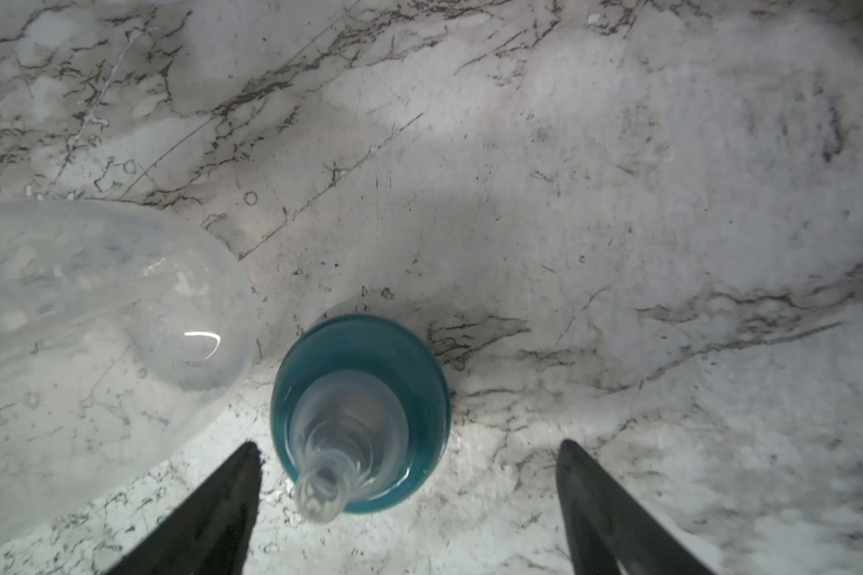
The left/right gap between the gripper fingers and the teal collar at pixel (360, 341) measures 1.8 cm to the left.
As far as I can tell, the teal collar at pixel (360, 341) is 12.0 cm from the camera.
